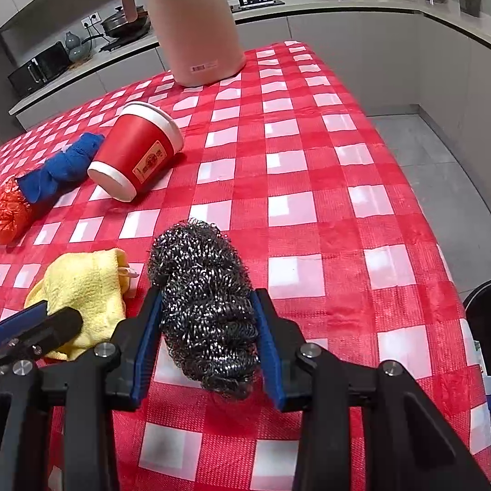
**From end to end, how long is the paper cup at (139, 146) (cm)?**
~9.1 cm

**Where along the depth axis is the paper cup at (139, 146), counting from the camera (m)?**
~0.237 m

